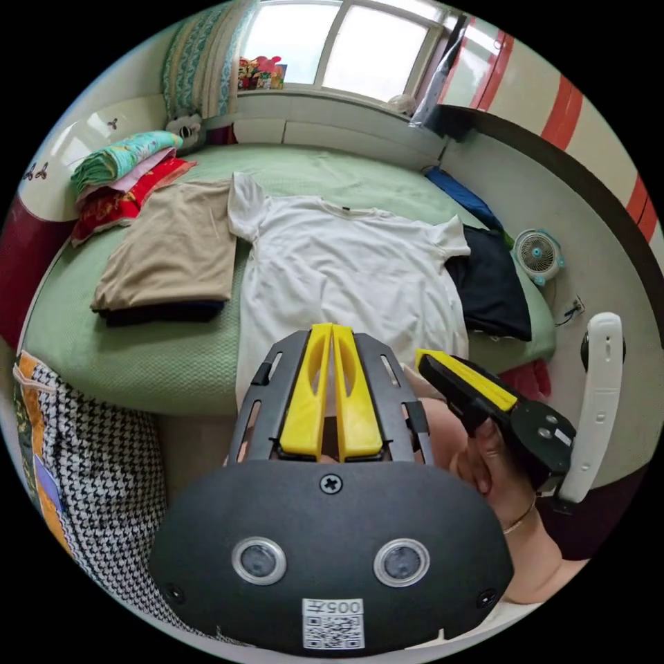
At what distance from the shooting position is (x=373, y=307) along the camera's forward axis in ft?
1.241

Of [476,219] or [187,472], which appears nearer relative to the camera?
[187,472]

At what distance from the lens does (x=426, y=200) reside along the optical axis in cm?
85.0

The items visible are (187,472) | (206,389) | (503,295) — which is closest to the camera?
(206,389)

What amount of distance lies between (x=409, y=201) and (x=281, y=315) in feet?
2.793

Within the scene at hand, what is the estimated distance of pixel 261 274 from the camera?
356 mm

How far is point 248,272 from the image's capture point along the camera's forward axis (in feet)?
1.157

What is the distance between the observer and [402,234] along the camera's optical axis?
1.733 feet

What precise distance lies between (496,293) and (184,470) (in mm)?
1202

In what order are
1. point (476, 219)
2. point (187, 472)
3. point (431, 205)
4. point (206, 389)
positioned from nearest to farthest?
point (206, 389) → point (187, 472) → point (431, 205) → point (476, 219)

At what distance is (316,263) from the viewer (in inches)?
16.29

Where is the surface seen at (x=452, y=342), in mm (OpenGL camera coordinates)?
(257, -12, -386)

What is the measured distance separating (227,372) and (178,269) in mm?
213

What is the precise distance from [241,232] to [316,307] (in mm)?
229

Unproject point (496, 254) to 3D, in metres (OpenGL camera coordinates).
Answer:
(0.518, 0.265, -0.466)

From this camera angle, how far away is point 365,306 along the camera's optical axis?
0.372 m

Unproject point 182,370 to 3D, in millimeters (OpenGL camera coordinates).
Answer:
(-263, -57, -267)

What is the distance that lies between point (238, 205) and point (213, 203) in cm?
6.3

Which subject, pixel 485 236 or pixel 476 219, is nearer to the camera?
pixel 485 236

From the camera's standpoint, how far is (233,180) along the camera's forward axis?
1.089 feet

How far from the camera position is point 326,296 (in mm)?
371

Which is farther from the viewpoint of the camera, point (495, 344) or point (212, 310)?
point (495, 344)

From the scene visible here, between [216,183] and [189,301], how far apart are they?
329 millimetres
